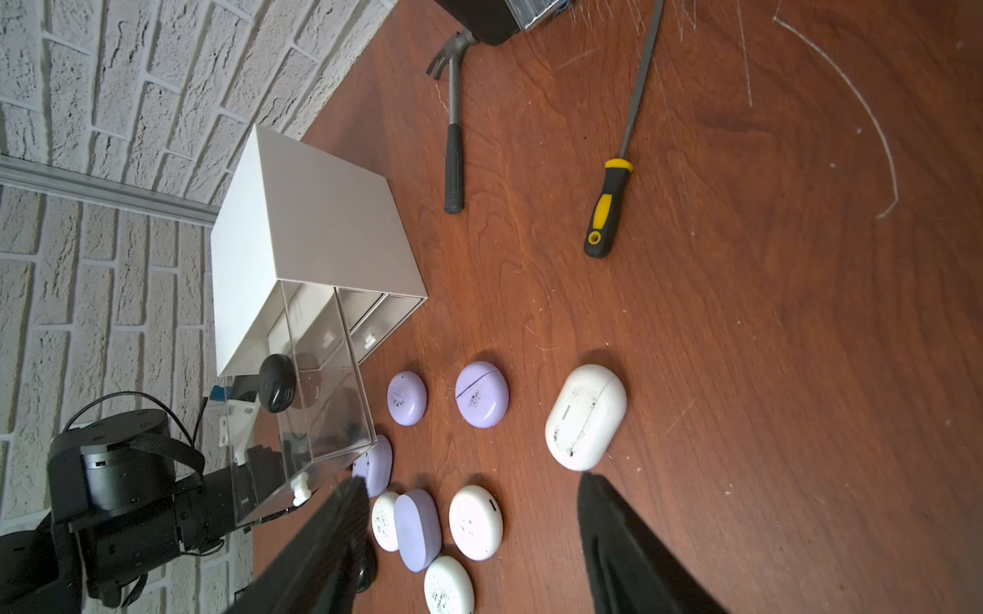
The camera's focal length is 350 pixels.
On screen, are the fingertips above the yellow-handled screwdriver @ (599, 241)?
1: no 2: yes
1
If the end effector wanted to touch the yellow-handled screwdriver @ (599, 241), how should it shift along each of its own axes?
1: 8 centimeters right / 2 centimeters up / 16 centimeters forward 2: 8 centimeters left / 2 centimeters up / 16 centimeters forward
1
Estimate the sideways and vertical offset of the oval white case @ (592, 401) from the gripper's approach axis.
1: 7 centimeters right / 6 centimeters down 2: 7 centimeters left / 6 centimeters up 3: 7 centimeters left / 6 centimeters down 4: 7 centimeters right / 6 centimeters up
1
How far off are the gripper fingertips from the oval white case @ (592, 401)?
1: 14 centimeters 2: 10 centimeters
1
